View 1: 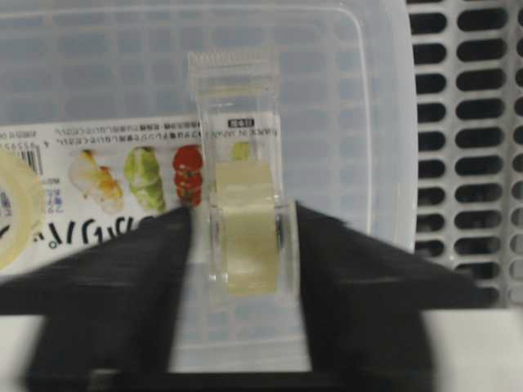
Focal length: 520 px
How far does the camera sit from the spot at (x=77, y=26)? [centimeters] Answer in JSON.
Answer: {"value_cm": 17.6}
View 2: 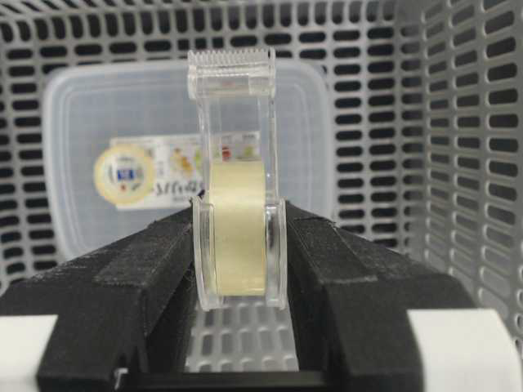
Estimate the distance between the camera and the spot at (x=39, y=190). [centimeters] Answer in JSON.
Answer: {"value_cm": 47.0}
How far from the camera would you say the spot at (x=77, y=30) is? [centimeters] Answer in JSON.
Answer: {"value_cm": 45.1}
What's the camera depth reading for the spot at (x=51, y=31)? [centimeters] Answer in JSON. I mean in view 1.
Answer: {"value_cm": 17.6}
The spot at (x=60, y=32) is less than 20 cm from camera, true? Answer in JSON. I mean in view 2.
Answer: {"value": false}
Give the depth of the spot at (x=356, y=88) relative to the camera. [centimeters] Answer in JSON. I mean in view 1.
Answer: {"value_cm": 18.4}
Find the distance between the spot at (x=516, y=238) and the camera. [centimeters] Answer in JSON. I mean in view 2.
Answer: {"value_cm": 33.6}
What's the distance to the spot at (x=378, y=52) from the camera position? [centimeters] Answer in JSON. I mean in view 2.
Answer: {"value_cm": 46.2}
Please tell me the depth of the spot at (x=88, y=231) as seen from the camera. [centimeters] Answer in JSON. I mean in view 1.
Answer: {"value_cm": 18.6}
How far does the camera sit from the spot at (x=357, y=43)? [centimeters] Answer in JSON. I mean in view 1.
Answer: {"value_cm": 18.1}
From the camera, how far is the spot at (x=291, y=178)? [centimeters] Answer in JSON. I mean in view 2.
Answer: {"value_cm": 39.3}
